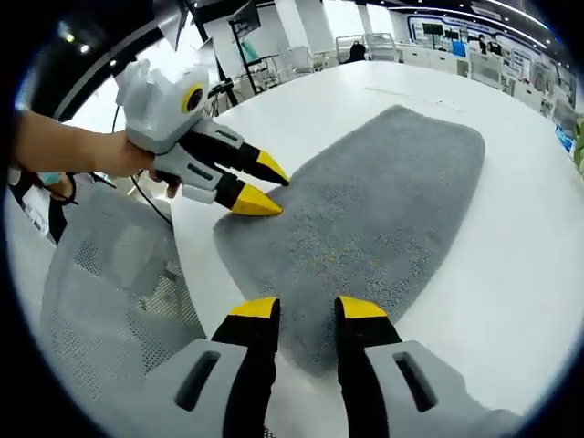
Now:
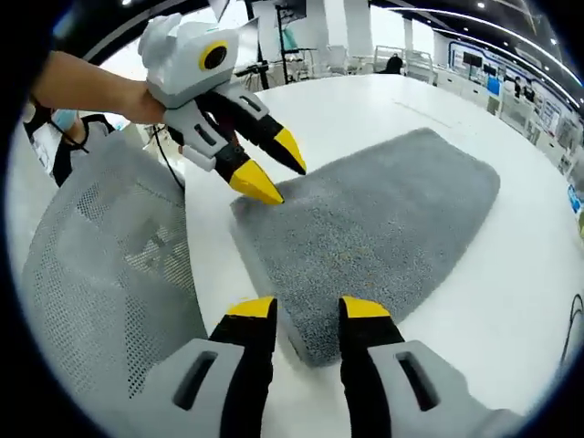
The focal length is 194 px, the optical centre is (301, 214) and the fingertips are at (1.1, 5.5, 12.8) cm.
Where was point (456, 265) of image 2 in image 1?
[453, 241]
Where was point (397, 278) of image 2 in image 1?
[390, 268]
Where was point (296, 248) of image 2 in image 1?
[279, 260]
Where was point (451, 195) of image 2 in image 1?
[435, 169]
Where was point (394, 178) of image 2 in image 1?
[373, 164]
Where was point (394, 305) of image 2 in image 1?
[391, 297]
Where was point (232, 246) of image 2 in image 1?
[224, 271]
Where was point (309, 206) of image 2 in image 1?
[288, 214]
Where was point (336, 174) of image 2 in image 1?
[312, 176]
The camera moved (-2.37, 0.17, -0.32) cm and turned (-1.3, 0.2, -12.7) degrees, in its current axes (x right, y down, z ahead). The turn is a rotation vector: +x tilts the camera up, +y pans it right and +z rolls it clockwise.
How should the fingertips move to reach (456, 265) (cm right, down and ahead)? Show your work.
Same point in image 1: (453, 241)
Lens distortion: too large to triangulate
Depth by eye ≈ 14.6 cm
Right of the camera ≈ 15.8 cm
Down from the camera ≈ 5.2 cm
From the fingertips = (right, down, depth) − fingertips = (15.8, 5.2, 14.6) − (1.1, 5.5, 12.8) = (14.7, -0.3, 1.8) cm
Would closing now pinch that exact spot? no
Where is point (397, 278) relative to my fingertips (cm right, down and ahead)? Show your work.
Same point in image 1: (390, 268)
Lens distortion: too large to triangulate
Depth by eye ≈ 15.0 cm
Right of the camera ≈ 8.4 cm
Down from the camera ≈ 5.7 cm
From the fingertips = (right, down, depth) − fingertips = (8.4, 5.7, 15.0) − (1.1, 5.5, 12.8) = (7.3, 0.2, 2.2) cm
Would closing now pinch that exact spot? no
